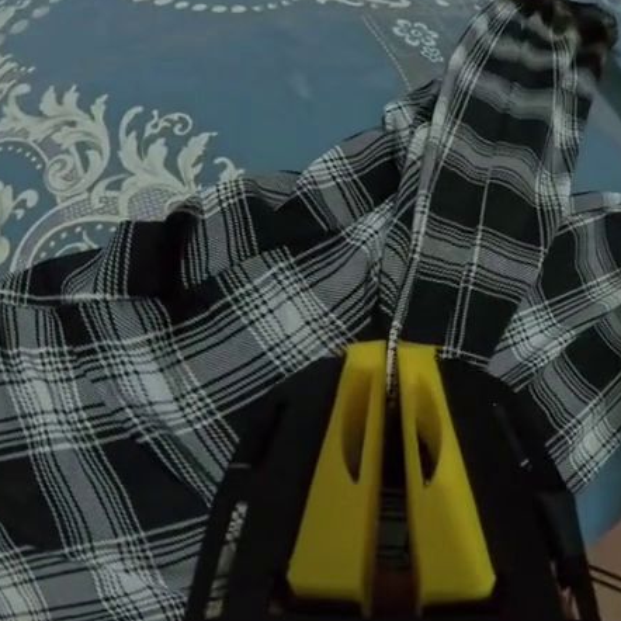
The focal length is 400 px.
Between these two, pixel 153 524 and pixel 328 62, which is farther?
pixel 328 62

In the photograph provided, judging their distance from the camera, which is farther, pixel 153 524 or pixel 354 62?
pixel 354 62

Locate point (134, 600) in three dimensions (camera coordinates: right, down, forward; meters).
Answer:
(-0.101, 0.145, 0.164)

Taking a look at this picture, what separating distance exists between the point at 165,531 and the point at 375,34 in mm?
411

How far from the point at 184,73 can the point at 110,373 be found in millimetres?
229

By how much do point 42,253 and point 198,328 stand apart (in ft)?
0.411

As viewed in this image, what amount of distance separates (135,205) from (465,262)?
0.214 metres

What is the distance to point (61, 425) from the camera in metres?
0.187

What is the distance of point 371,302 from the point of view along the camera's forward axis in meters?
0.228

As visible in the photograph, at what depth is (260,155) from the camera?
0.266 metres

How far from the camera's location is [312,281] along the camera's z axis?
9.10 inches

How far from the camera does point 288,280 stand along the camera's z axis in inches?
9.06

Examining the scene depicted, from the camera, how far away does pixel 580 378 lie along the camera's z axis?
23.1cm

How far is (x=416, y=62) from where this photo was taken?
1.026ft

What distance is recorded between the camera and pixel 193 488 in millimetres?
192

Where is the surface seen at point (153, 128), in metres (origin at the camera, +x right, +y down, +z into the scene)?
(-0.115, -0.130, 0.264)

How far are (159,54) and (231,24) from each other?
0.067m

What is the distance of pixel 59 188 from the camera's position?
24.5 centimetres

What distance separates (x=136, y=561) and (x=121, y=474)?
4.7cm

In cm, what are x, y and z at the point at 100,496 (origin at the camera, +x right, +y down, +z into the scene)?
(-11.5, 9.2, 18.1)

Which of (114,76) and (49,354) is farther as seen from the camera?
(114,76)
